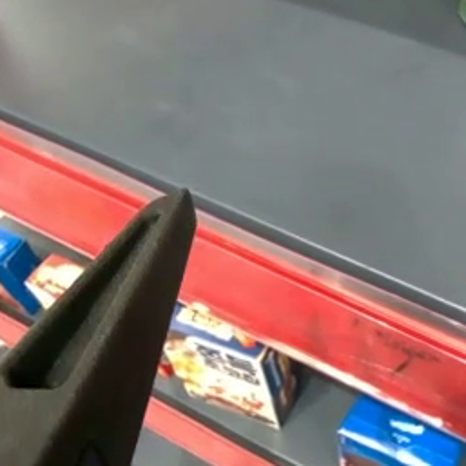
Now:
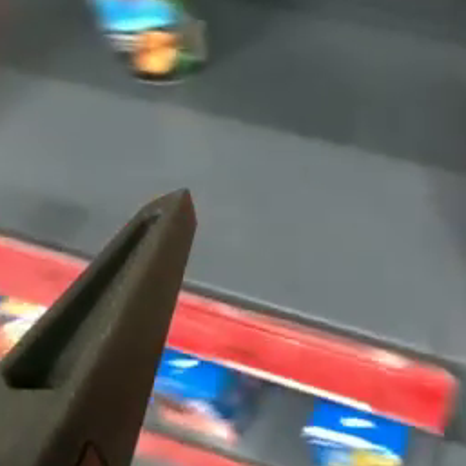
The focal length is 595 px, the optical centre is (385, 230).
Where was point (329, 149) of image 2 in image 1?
out of view
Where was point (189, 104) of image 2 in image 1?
out of view
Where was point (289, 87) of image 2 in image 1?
out of view
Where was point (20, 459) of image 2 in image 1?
on the gripper
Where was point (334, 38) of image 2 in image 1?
out of view
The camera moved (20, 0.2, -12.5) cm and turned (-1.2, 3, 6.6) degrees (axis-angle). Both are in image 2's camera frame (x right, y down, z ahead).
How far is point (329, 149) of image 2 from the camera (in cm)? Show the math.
In image 1: out of view, so can't triangulate
Depth by eye ≈ 42.3 cm
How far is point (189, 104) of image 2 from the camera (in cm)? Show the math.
In image 1: out of view, so can't triangulate
Depth by eye ≈ 44.3 cm
